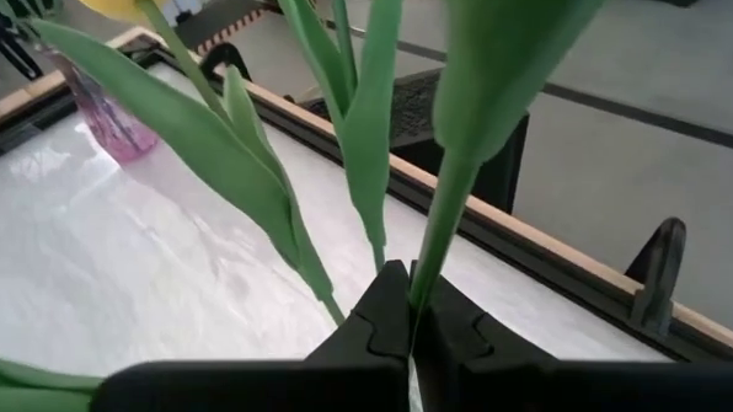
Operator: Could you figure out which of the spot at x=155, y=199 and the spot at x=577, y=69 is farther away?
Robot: The spot at x=577, y=69.
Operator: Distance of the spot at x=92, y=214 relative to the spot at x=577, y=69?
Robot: 1.930 m.
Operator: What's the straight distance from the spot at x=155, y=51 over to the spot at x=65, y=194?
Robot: 0.293 m.
